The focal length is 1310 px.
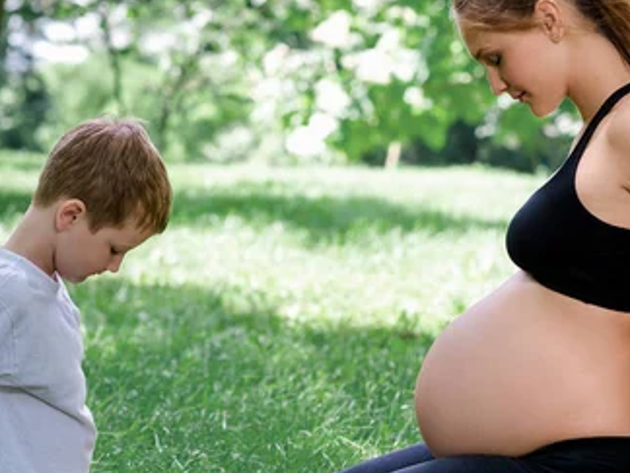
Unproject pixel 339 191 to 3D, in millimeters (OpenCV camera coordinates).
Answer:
(292, -536, 15756)

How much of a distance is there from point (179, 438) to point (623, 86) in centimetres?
213

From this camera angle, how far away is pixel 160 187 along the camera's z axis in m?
3.05

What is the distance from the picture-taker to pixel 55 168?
301cm

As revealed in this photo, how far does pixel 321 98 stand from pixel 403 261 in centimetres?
650

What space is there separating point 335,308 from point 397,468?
377 cm

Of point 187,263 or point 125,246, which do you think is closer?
point 125,246

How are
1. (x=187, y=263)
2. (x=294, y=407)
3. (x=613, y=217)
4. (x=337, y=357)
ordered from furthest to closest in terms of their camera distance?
(x=187, y=263) → (x=337, y=357) → (x=294, y=407) → (x=613, y=217)

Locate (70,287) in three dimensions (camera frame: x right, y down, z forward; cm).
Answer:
(-139, 29, 746)

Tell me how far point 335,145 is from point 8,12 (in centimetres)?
437

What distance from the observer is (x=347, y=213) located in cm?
1253

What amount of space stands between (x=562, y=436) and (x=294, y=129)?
502 inches

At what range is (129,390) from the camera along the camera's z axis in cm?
507

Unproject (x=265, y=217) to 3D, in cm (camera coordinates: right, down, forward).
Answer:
(-44, -17, 1163)

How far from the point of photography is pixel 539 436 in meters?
2.98

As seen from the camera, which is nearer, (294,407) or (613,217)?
(613,217)

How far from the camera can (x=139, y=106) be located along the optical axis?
49.2 m

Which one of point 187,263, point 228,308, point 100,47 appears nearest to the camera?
point 228,308

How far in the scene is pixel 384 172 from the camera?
22200 millimetres

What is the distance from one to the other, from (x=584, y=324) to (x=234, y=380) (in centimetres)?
251

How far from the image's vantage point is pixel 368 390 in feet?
17.2

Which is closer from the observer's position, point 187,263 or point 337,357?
point 337,357

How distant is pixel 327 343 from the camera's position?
6214 mm
